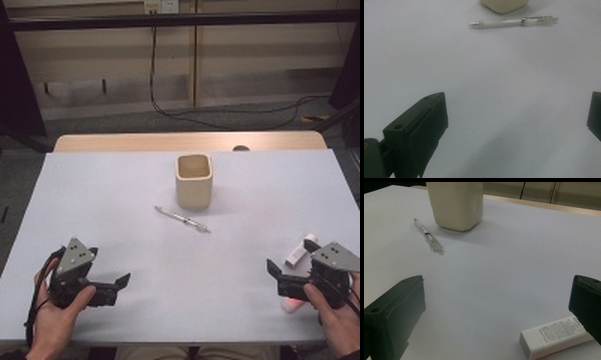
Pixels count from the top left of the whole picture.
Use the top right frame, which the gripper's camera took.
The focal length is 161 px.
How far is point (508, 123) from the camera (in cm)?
16.1
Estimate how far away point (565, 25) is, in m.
0.270
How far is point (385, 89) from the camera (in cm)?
18.2
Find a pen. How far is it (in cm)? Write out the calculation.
Pixel: (513, 23)
Edge pixels: (469, 24), (557, 20)
Apparent span = sqrt((557 - 469)^2 + (24 - 20)^2) = 88 px
Physical span: about 15.1 cm
Distance = focal length * physical span / apparent span = 161 * 15.1 / 88 = 27.6 cm
